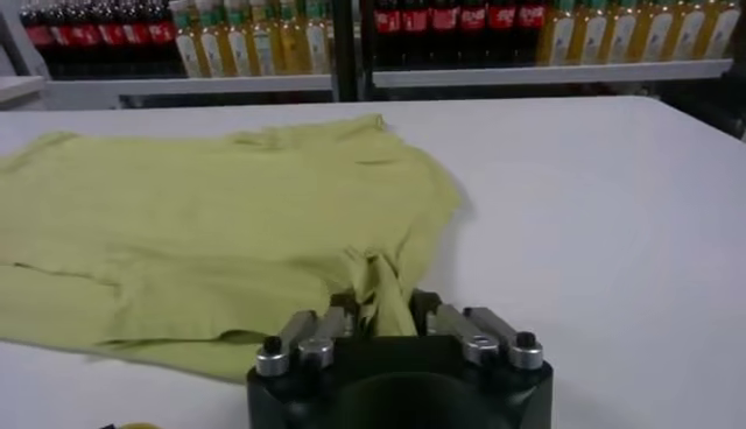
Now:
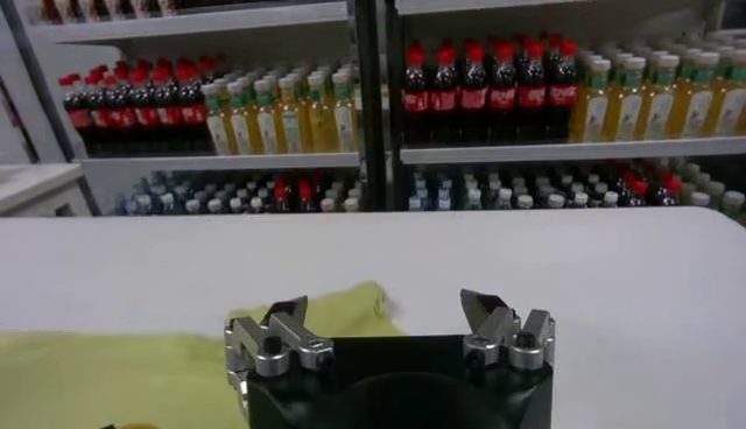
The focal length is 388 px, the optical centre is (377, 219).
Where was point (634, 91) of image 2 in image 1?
[599, 13]
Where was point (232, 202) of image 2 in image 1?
hidden
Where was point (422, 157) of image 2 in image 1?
[394, 81]
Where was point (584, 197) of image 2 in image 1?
hidden
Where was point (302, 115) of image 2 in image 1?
[274, 37]
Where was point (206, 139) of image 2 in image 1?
[176, 60]
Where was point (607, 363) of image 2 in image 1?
[532, 191]
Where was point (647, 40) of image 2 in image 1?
out of view
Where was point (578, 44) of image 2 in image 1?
out of view
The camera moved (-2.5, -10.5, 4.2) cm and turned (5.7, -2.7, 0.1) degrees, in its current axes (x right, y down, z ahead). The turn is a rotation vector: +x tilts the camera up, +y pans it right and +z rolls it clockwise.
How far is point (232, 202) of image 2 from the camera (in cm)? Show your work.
In image 1: hidden, so can't triangulate
Estimated depth ≈ 117.3 cm
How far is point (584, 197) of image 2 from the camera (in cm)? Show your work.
In image 1: hidden, so can't triangulate
Estimated depth ≈ 102.5 cm
